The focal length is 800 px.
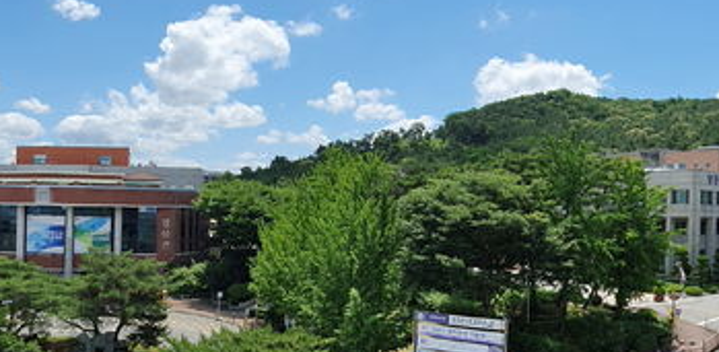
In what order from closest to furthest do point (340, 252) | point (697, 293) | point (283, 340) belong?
1. point (283, 340)
2. point (340, 252)
3. point (697, 293)

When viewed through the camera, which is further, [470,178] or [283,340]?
[470,178]

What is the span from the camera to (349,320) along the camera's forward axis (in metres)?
29.7

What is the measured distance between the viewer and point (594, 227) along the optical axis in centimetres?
3406

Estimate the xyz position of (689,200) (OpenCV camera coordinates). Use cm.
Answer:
(2412, 179, 6226)

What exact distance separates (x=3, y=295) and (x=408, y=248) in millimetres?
19008

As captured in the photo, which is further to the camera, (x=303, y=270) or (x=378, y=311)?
(x=303, y=270)

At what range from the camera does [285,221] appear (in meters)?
42.2

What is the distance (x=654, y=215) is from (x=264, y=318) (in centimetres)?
2030

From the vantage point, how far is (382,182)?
38517 mm

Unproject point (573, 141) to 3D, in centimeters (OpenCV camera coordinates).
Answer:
(899, -150, 3519)

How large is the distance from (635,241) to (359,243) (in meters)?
12.7

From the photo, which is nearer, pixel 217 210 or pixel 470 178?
pixel 470 178

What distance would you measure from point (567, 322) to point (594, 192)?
556 centimetres

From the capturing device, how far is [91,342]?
122 feet

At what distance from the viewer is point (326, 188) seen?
41.1m

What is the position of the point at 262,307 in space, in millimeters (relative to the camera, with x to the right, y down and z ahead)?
(-5509, 7394, 44684)

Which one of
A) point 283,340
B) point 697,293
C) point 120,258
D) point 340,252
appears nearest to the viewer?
point 283,340

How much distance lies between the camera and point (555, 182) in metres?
34.2

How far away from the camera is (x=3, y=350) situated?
86.0ft

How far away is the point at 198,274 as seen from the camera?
5699 centimetres

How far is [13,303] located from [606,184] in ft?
89.4

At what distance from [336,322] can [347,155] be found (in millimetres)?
14994
